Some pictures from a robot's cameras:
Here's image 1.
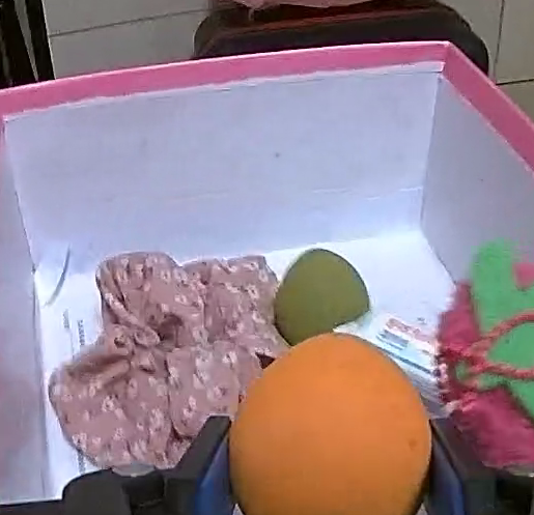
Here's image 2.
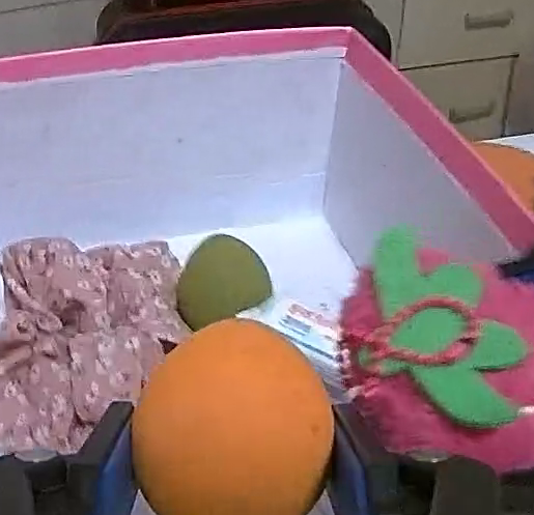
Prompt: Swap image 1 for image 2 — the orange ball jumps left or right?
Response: Left.

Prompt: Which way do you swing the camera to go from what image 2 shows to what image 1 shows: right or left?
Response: Left.

